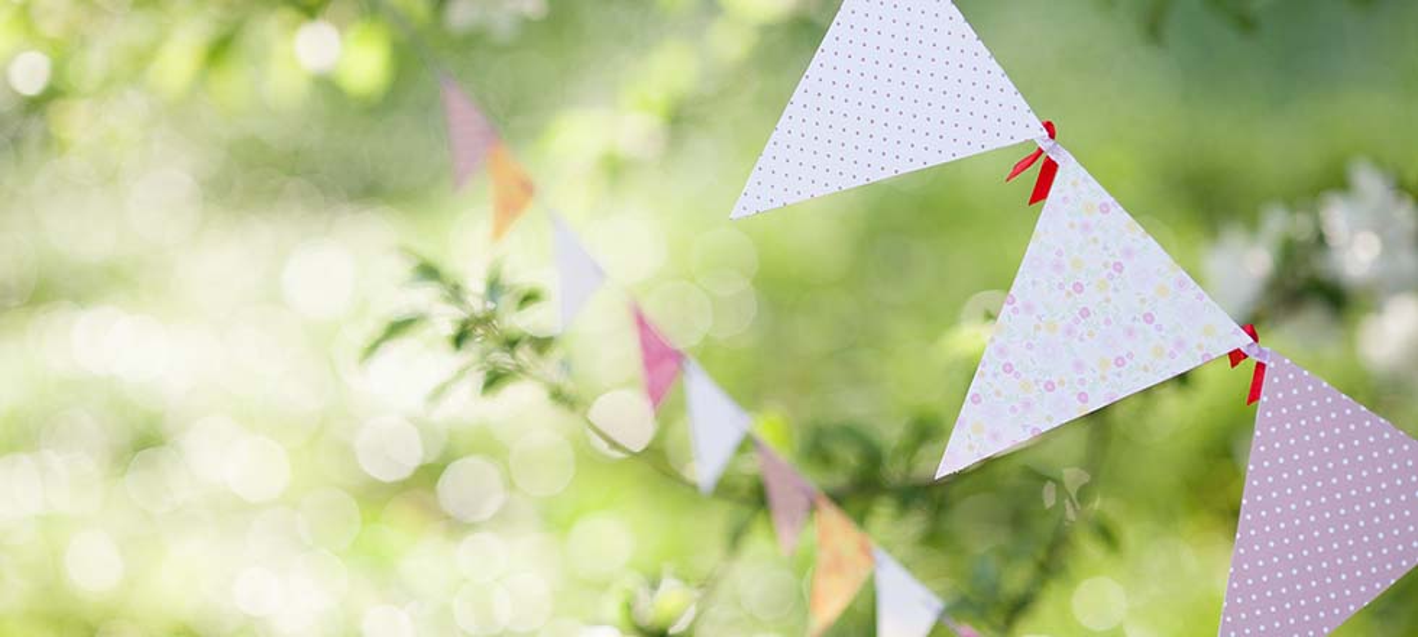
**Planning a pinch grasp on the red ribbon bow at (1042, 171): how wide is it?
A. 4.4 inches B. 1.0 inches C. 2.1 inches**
B. 1.0 inches

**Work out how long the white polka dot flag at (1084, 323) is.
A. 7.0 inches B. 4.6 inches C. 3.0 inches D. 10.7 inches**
A. 7.0 inches

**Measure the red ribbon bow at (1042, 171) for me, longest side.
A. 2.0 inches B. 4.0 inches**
A. 2.0 inches

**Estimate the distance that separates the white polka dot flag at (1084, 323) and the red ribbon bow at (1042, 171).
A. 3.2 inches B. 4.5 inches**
B. 4.5 inches

